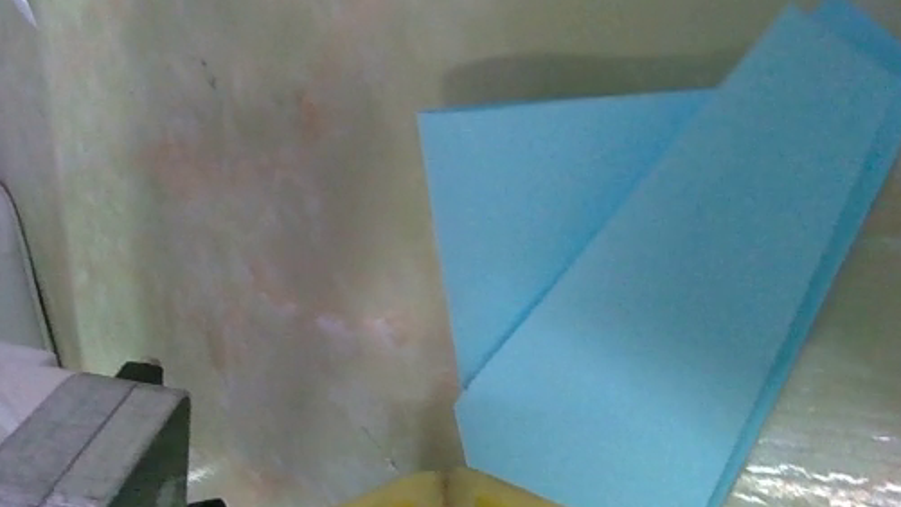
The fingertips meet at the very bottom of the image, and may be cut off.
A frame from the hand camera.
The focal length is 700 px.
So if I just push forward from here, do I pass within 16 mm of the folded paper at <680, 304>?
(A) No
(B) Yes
A
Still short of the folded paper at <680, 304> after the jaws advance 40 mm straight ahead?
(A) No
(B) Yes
A
